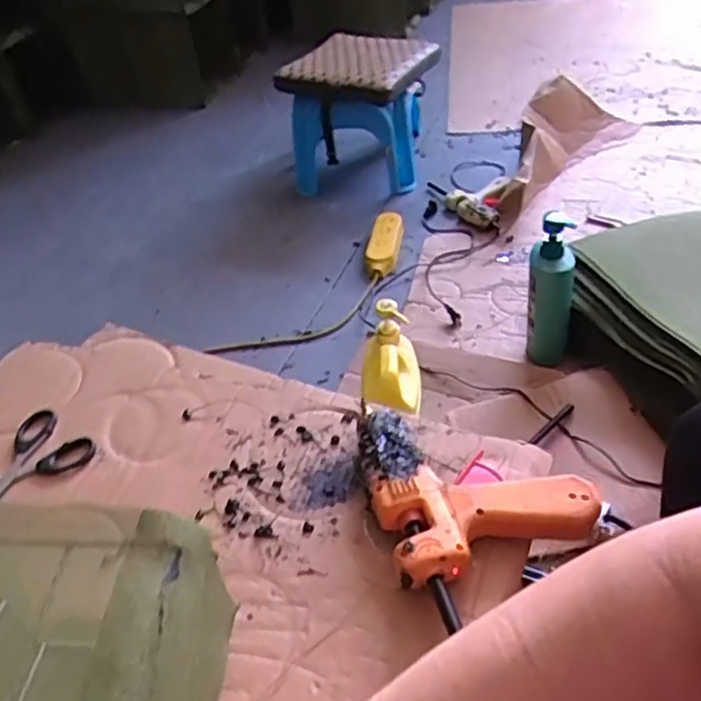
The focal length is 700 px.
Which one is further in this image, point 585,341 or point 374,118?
point 374,118

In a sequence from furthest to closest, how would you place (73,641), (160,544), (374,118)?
(374,118)
(160,544)
(73,641)

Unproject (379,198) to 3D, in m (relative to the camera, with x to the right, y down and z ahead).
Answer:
(0.064, -0.341, 1.574)

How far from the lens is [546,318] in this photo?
3.555 ft

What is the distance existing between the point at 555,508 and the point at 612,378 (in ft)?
1.88

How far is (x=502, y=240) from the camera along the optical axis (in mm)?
1402

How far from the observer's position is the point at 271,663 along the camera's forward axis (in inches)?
19.09

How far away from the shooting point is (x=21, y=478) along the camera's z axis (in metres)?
0.61

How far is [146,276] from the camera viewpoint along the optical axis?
145.2 cm

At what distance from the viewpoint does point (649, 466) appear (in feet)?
3.07

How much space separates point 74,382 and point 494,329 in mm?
730

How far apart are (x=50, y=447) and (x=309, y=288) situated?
0.77 m

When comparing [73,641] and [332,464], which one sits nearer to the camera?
[73,641]

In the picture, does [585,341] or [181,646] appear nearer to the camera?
[181,646]

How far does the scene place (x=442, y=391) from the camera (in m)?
1.10

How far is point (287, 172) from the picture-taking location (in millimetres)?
1740

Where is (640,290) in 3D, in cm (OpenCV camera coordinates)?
(42.5, -8.7, 102.6)

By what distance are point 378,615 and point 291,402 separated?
8.92 inches

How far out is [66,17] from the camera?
6.238 ft

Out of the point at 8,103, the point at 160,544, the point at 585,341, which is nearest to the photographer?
the point at 160,544

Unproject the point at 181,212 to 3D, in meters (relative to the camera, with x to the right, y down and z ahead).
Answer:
(-0.389, -0.318, 1.616)

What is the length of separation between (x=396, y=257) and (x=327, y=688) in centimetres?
98.8

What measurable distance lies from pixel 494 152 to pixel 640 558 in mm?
1486
